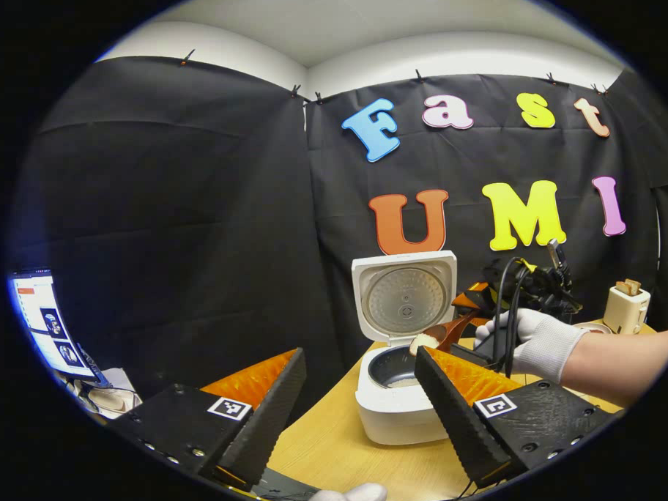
### Pixel (432, 294) vs pixel (242, 327), which is nearer the lens? Answer in a sentence.
Pixel (432, 294) is the nearer one.

### How far back from the lens is pixel (411, 274)? Tell me briefly.
Approximately 46.4 centimeters.

### Guess how far pixel (556, 338) is from the lens. Tell me briefly.
Close to 12.4 centimeters.

### Okay, pixel (263, 137) versus pixel (362, 169): which one's closer to the camera? Answer in a sentence.
Pretty sure it's pixel (263, 137).

### What's the z-distance of pixel (277, 178) from the camera? Tell me briefly.
Close to 84.1 centimeters.

### Say how far pixel (432, 294) is from pixel (362, 169). Answer in a sentence.
I'd say 66.6 centimeters.

